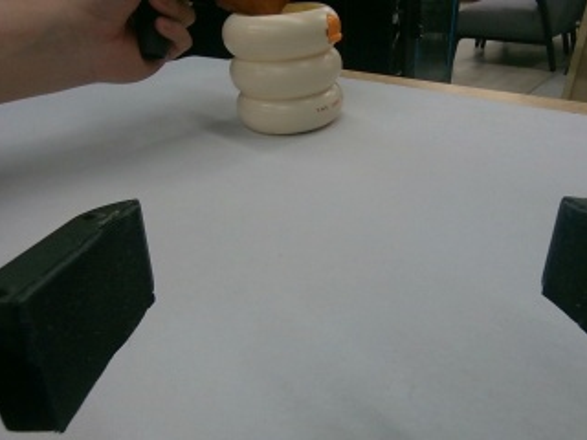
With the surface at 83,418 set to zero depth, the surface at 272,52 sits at 168 mm.
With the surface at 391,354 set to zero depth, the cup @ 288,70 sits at 171 mm.
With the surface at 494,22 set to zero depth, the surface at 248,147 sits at -2314 mm.
